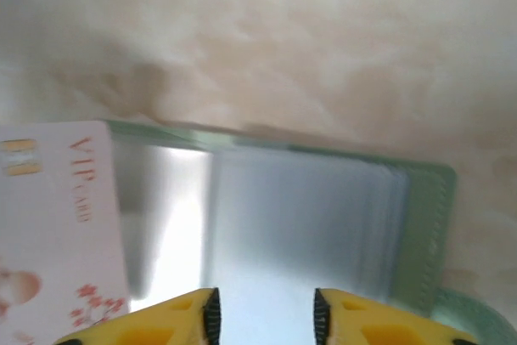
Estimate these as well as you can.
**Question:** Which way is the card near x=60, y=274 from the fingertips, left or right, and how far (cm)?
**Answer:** Left: 7.0 centimeters

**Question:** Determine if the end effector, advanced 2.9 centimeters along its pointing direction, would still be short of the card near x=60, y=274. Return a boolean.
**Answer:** False

